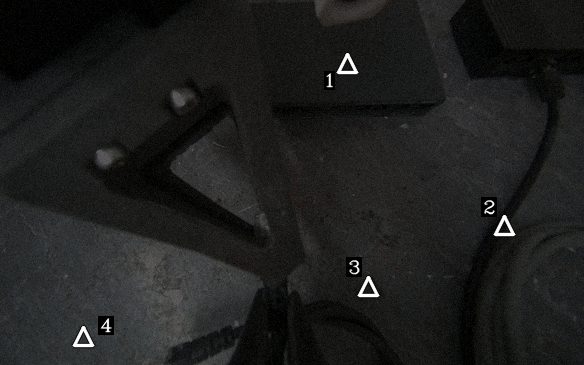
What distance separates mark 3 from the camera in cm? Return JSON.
{"result_cm": 14.0}
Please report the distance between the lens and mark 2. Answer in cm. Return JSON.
{"result_cm": 14.6}
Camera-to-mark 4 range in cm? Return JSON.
{"result_cm": 13.3}
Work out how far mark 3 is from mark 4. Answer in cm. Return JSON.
{"result_cm": 19.0}
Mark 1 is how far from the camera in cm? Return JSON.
{"result_cm": 16.5}
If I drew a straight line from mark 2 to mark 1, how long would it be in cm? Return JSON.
{"result_cm": 16.0}
